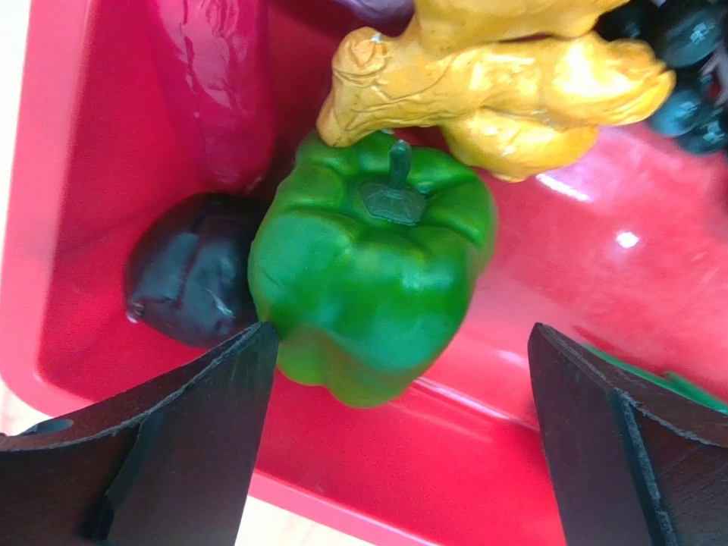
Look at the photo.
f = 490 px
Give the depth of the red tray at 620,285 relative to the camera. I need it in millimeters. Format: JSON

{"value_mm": 190}

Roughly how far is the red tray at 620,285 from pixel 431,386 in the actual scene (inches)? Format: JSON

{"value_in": 3.7}

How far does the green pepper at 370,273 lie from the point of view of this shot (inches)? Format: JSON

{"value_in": 5.0}

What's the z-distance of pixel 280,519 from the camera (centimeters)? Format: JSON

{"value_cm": 29.2}

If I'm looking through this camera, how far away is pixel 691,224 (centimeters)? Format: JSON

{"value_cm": 17.4}

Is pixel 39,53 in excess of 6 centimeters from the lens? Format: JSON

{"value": true}

